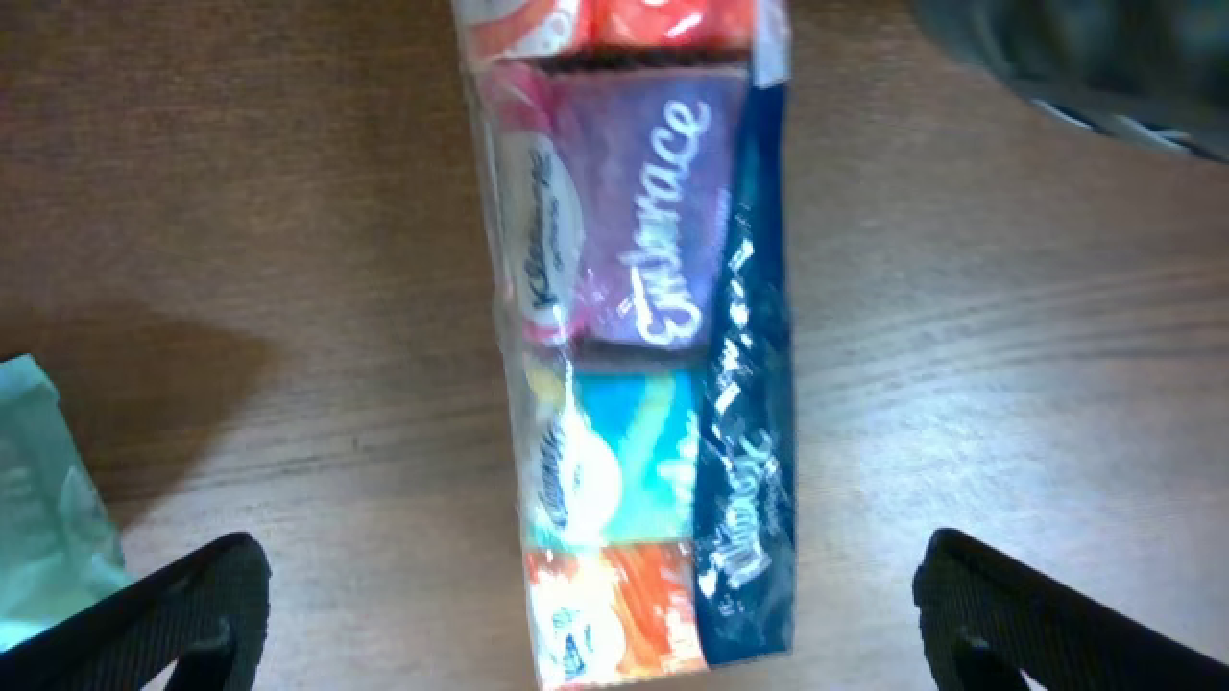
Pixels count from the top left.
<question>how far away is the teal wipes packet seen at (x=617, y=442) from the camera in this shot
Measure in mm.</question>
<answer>I'd estimate 131 millimeters.</answer>
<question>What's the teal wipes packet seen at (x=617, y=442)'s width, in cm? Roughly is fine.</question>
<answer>The teal wipes packet seen at (x=617, y=442): about 3 centimeters.</answer>
